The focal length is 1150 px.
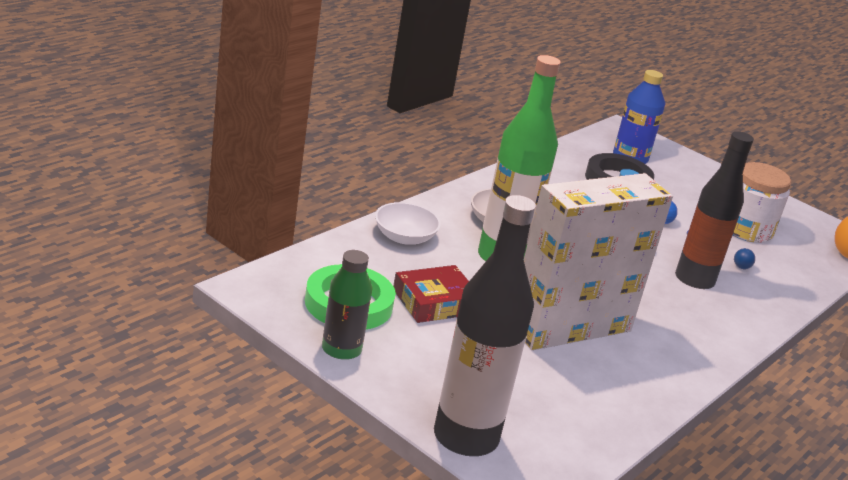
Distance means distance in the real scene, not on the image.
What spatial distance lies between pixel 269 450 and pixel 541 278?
42.47 inches

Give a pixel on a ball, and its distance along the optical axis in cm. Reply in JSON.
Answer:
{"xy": [744, 258], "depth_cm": 169.7}

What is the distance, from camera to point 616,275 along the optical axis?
144.7 centimetres

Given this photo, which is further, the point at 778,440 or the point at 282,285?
the point at 778,440

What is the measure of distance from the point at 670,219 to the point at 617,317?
34.2cm

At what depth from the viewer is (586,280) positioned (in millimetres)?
1425

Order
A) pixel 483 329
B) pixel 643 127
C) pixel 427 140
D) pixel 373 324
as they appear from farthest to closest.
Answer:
1. pixel 427 140
2. pixel 643 127
3. pixel 373 324
4. pixel 483 329

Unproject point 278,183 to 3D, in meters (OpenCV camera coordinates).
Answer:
(-0.347, -0.135, 2.730)

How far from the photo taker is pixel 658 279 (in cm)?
165.1

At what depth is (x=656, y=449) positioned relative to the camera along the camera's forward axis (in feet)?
4.360

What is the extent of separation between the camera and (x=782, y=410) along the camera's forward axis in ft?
8.889

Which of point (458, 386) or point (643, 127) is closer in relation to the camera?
point (458, 386)

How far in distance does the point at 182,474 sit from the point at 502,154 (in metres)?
1.049

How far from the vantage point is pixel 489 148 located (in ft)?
12.043

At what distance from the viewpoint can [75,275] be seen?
2.717 meters

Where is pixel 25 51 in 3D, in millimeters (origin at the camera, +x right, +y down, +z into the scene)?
(-1298, -614, 3734)

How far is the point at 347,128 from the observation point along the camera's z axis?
11.908 ft

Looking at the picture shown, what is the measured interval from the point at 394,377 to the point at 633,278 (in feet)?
1.119
